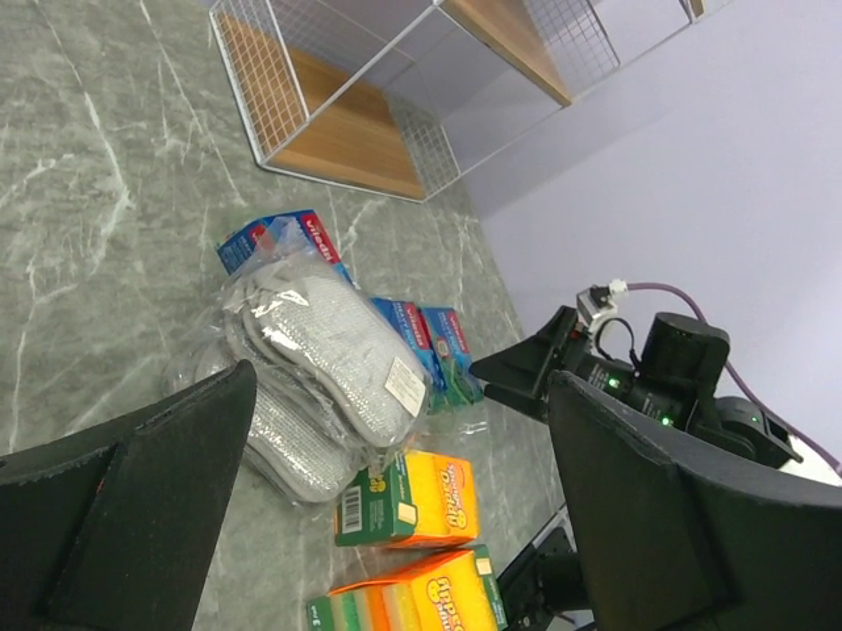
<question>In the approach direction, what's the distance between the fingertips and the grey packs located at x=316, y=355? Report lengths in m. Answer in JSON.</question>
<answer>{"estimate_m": 0.116}</answer>
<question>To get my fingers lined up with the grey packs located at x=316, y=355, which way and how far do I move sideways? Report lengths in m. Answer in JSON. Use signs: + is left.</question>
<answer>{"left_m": 0.063}</answer>
